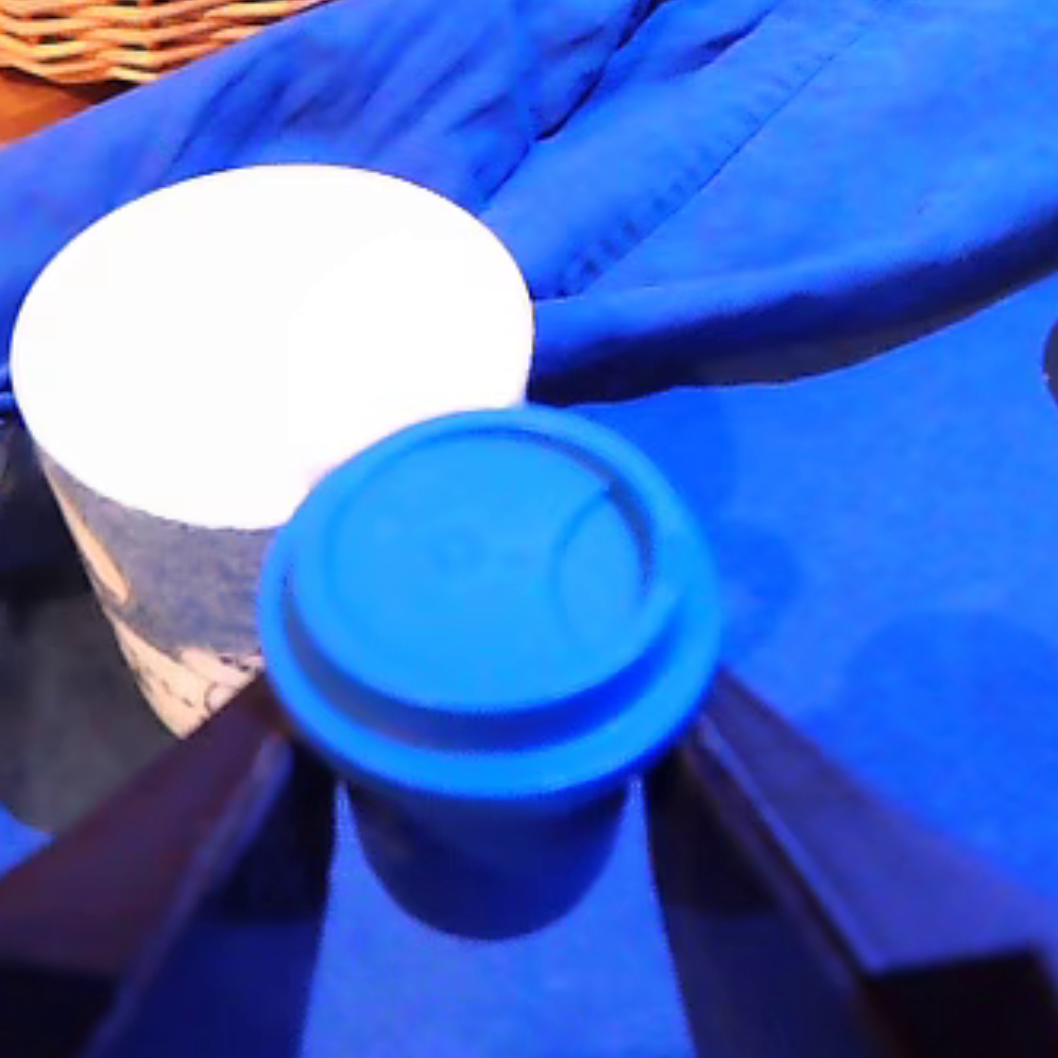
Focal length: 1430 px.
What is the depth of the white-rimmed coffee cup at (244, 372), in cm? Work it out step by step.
True size ≈ 8.6 cm
Edges: (78, 545), (423, 188)
Apparent size = √((423 − 78)² + (545 − 188)²) = 496 px
Distance = focal length × true size ÷ apparent size = 1430 × 8.6 ÷ 496 = 24.8 cm
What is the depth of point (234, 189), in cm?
25.9
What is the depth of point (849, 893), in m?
0.081
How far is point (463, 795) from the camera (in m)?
0.097
